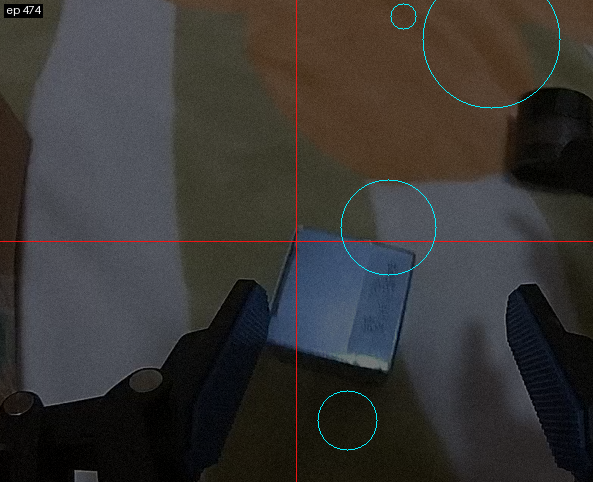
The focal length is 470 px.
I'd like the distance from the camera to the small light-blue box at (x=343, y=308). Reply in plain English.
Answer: Maybe 126 millimeters.
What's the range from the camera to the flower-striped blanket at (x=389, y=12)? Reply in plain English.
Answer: That's 191 millimeters.
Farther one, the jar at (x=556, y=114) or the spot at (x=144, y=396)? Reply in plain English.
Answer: My answer is the jar at (x=556, y=114).
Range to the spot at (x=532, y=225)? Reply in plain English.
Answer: It's about 162 millimeters away.
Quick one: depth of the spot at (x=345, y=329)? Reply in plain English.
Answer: 123 millimeters or so.
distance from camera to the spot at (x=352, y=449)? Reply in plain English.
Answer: 128 millimeters or so.
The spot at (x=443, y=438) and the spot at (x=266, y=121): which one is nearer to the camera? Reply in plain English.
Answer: The spot at (x=443, y=438).
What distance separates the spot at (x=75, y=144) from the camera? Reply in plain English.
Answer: It's about 170 millimeters away.
